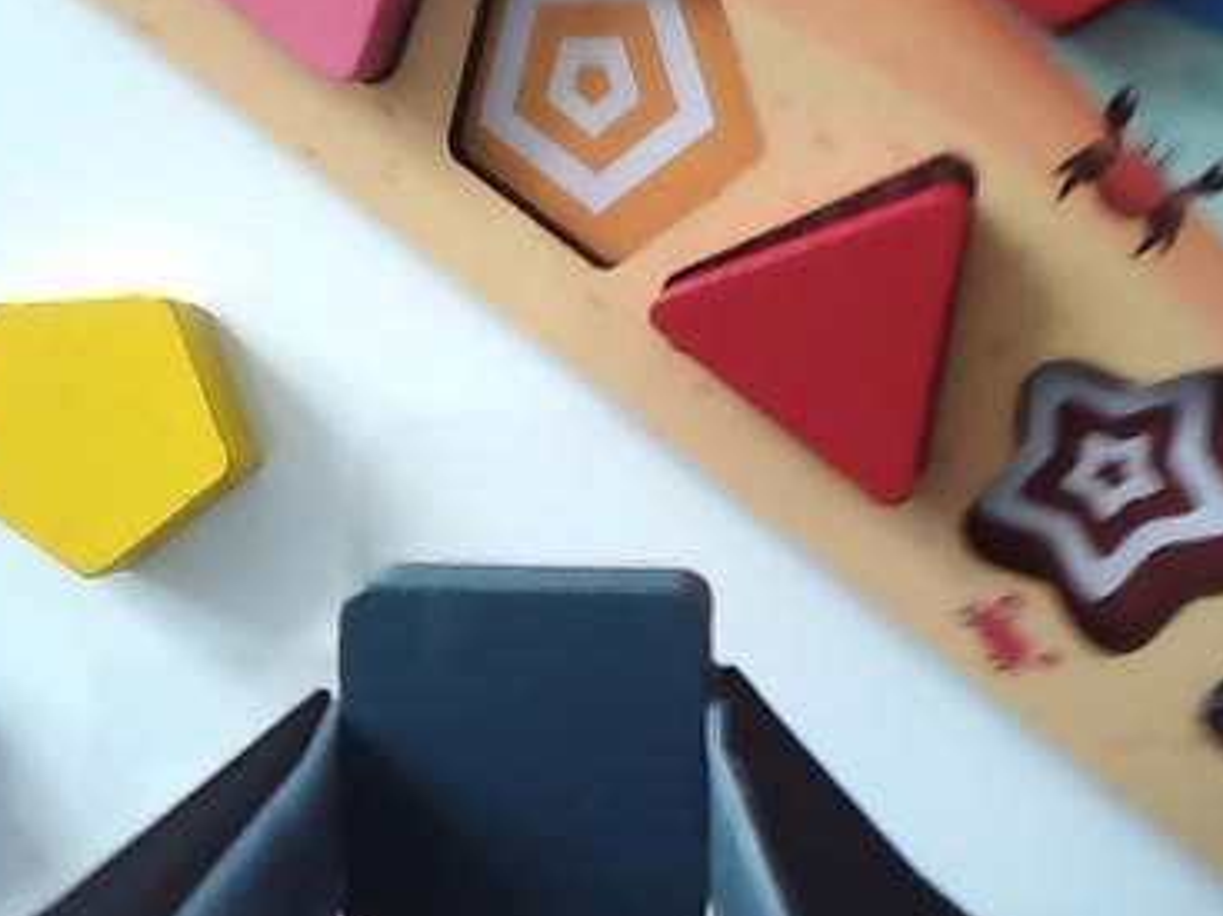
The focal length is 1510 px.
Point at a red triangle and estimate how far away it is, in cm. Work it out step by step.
Location: (838, 318)
Edges: (767, 415), (961, 160)
Span in pixels = sqrt((961 - 767)**2 + (415 - 160)**2) = 320 px
Actual span ~ 3.5 cm
Depth = focal length * actual span / span in pixels = 1510 * 3.5 / 320 = 16.5 cm
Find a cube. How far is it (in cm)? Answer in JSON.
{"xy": [531, 761], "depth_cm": 11.1}
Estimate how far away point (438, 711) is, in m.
0.112
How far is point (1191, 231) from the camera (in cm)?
16.2
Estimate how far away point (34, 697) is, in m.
0.200
